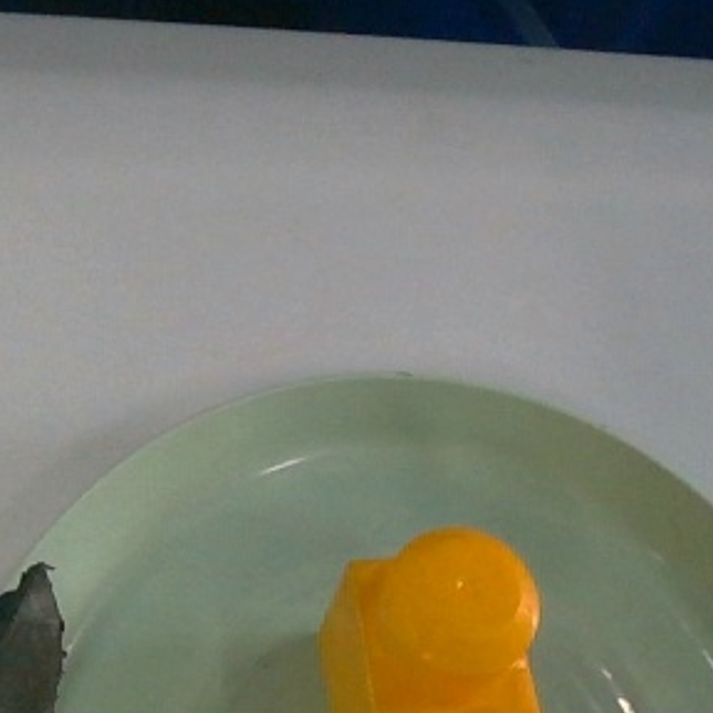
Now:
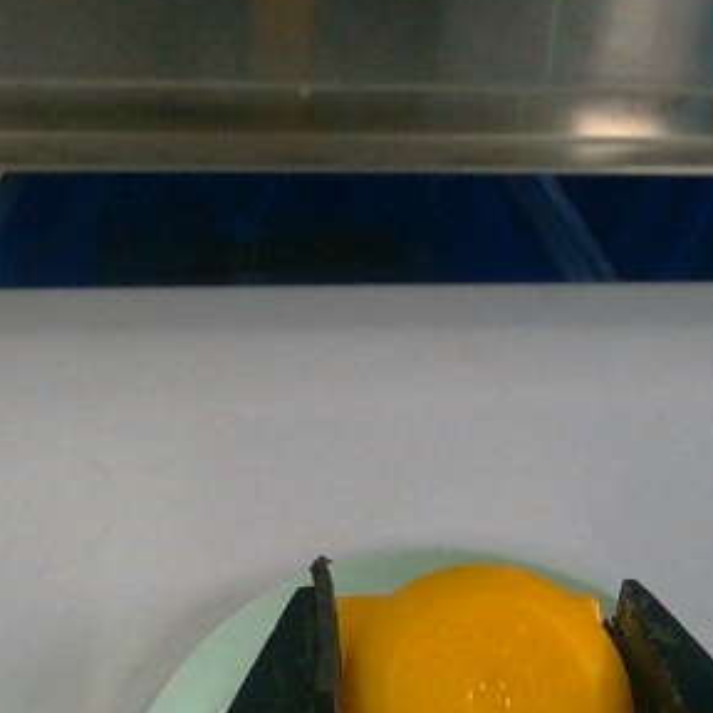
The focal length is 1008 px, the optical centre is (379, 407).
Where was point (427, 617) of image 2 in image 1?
moved
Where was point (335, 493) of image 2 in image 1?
[257, 298]
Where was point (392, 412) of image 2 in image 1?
[330, 195]
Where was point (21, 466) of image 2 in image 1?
out of view
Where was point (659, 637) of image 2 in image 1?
on the gripper
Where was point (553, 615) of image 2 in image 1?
moved
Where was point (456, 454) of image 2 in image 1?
[413, 253]
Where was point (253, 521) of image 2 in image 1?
[148, 330]
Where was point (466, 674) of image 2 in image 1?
moved
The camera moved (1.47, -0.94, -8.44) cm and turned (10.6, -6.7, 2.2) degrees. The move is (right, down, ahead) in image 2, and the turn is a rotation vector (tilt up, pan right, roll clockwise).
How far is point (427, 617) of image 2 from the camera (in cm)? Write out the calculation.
Same point in image 1: it moved, so can't triangulate
Depth ≈ 9.0 cm
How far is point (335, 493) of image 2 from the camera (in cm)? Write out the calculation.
Same point in image 1: (257, 298)
Lens distortion: small
With the camera's turn undone = (257, 298) rotated by (-10.6, 6.7, -2.2) degrees = (375, 488)
Shift in x = 375 − 335 = 40 px
Pixels from centre = 375 − 379 = -4 px
Depth = (focal length × move right − pixels from centre × move ahead) ÷ shift = (1008 × 1.47 − (-4) × (-8.44)) ÷ 40 = (1481.76 − 33.76) ÷ 40 = 1448 ÷ 40 = 36.2 cm
